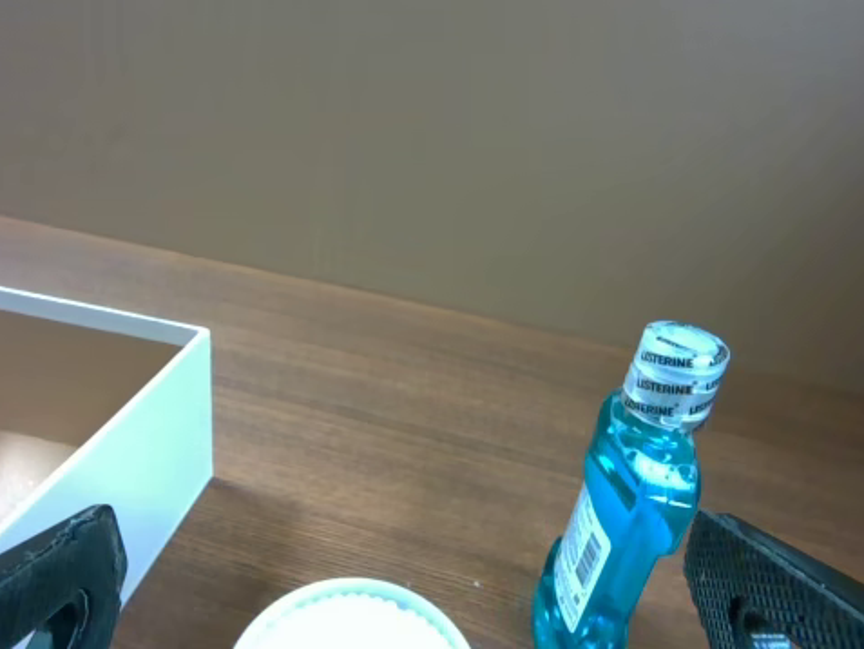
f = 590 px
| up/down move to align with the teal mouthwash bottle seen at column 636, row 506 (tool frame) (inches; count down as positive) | 3 |
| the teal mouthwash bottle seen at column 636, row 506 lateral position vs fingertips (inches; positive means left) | -3 |
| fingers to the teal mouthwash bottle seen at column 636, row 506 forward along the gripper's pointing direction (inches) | 4 |
